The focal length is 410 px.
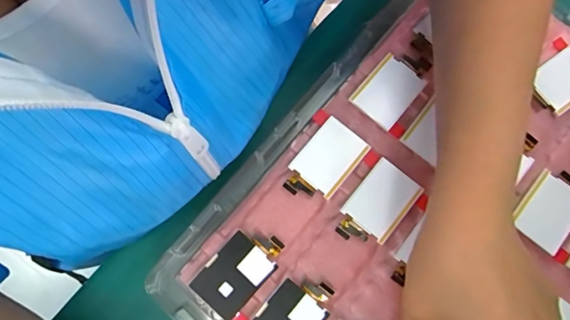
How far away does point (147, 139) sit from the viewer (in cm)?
18.7

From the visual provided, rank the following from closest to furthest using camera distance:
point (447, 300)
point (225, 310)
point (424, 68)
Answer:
point (447, 300) → point (225, 310) → point (424, 68)

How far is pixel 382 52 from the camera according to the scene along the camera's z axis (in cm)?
29.3

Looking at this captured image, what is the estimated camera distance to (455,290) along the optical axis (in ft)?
0.65

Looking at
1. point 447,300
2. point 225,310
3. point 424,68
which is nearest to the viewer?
point 447,300

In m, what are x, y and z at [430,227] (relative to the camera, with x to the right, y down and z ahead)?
(0.077, 0.036, 0.217)

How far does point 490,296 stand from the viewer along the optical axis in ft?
0.62

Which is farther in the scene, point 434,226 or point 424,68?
point 424,68

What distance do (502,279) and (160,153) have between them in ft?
0.56

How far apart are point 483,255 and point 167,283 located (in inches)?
7.52

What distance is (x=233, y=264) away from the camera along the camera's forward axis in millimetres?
259

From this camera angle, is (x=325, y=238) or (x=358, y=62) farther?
(x=358, y=62)

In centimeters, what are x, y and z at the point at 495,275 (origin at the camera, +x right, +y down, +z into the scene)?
(9.9, 5.4, 19.1)

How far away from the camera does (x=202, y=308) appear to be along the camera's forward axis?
0.27 m

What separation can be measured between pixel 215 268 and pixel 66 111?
135 millimetres

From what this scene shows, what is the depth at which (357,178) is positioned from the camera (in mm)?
275

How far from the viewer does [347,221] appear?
10.43 inches

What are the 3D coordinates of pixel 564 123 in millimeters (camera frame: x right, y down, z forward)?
(191, -25, 280)

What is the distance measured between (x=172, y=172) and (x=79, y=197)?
4.4cm

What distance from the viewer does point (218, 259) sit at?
0.26 metres

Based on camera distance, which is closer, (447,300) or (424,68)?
(447,300)

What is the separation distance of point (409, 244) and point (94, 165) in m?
0.19

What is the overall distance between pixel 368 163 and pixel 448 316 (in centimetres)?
11.1
